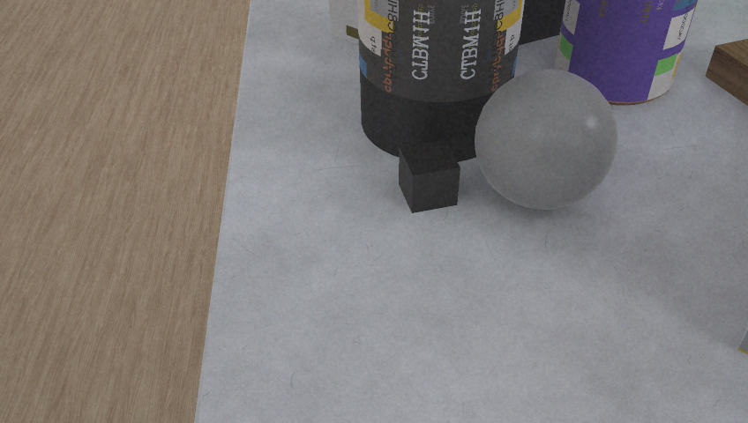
The ball at 546,139 appears at a camera distance of 308 millimeters.
The 3D distance between the ball at 546,139 and the point at 588,140 comes to 19 millimeters.
The point at 588,140 is at a depth of 309 millimeters.
Taking depth into account, the cube at 429,175 and the point at 738,352 are 155 millimeters apart.
The real-world distance between the point at 618,161 and the point at 629,55 is approximately 66 millimeters.
distance from the point at 482,88 to the point at 548,181 is roughly 71 millimeters
The estimated depth of the cube at 429,175 from the camera is 340 millimeters.
Depth comparison of the point at 629,55 and the point at 548,181: the farther is the point at 629,55.
